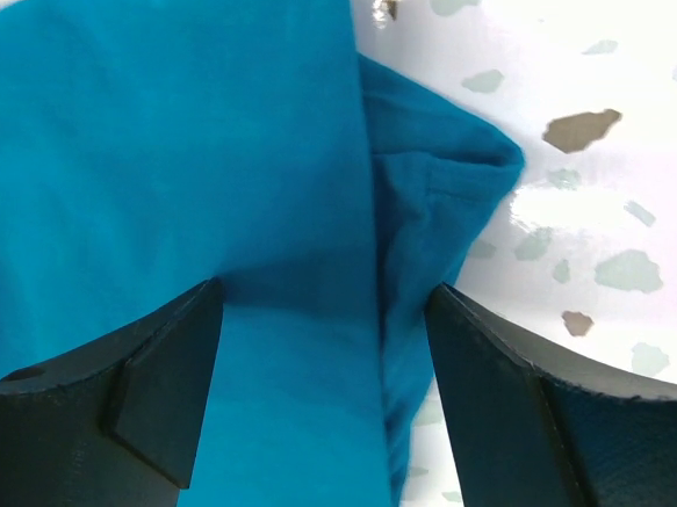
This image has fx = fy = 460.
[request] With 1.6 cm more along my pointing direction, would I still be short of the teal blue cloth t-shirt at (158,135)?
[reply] yes
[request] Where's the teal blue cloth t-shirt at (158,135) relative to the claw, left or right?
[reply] left
